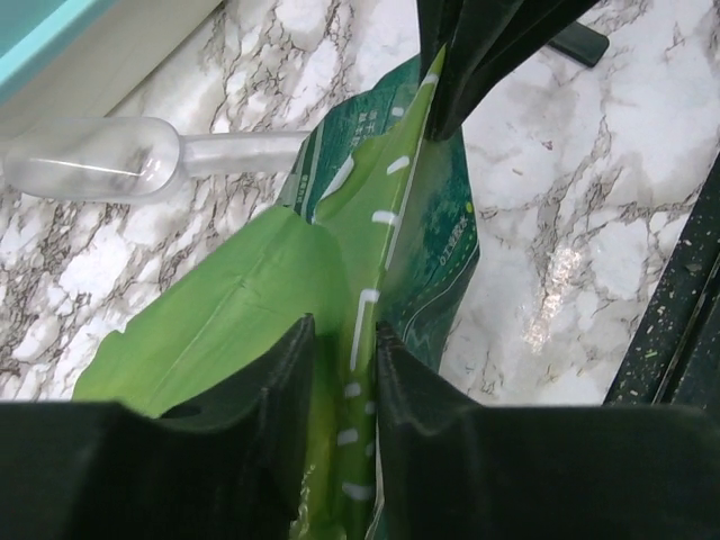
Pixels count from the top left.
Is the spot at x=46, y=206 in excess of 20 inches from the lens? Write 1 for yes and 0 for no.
0
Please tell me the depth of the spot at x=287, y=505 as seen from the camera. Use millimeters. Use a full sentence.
The distance between the lens and the spot at x=287, y=505 is 97 millimeters.
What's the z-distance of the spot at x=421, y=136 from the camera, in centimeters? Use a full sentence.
The range from the camera to the spot at x=421, y=136 is 13.2 centimeters.
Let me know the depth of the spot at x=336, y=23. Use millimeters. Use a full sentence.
The spot at x=336, y=23 appears at a camera distance of 352 millimeters.
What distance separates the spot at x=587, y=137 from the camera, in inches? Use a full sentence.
Looking through the camera, the spot at x=587, y=137 is about 12.6 inches away.
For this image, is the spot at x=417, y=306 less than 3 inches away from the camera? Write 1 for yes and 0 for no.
0
